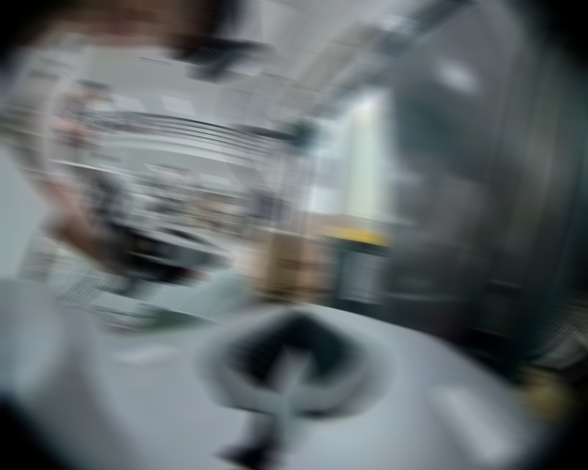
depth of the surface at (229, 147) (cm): 380
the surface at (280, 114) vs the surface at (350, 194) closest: surface at (280, 114)
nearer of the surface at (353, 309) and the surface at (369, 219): surface at (353, 309)
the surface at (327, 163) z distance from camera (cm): 183
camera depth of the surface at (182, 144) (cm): 322
